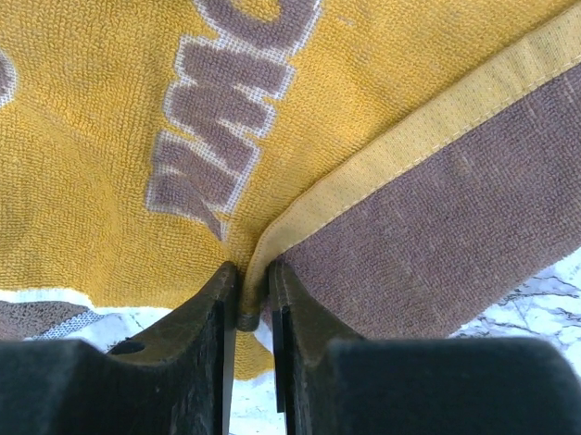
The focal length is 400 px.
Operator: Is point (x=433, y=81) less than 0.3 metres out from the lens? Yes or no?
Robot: Yes.
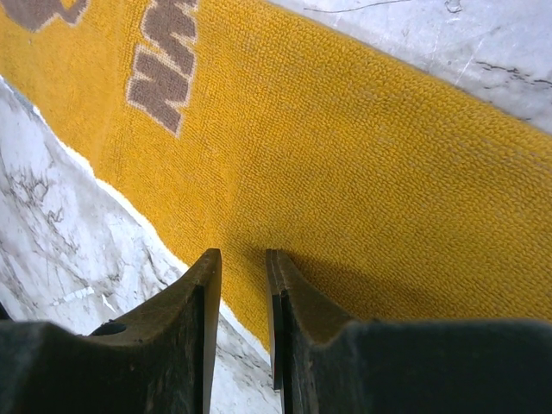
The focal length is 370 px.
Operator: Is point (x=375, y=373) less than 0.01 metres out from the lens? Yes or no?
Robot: No.
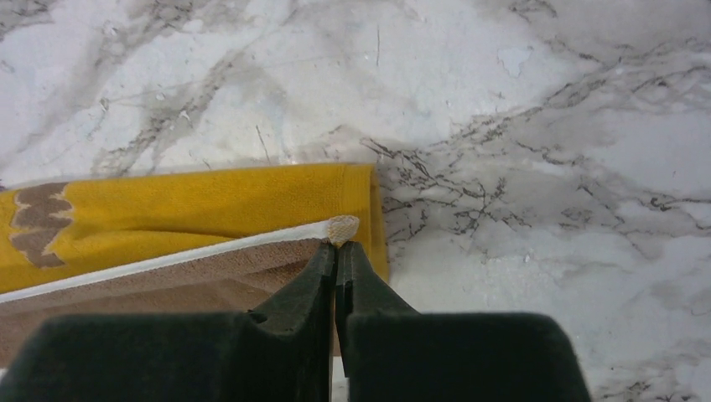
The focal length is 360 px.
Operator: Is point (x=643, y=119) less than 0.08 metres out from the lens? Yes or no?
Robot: No.
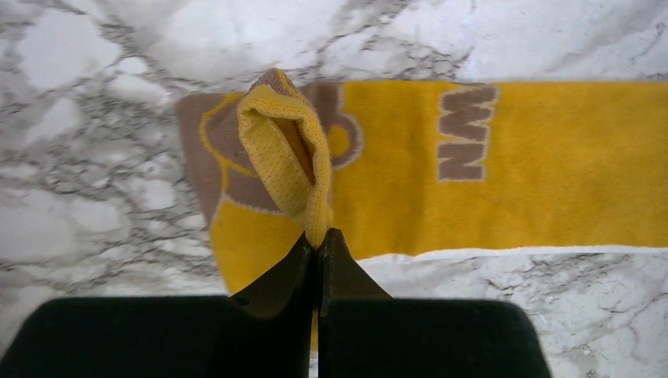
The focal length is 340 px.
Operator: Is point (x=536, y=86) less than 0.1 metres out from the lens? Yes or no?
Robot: No.
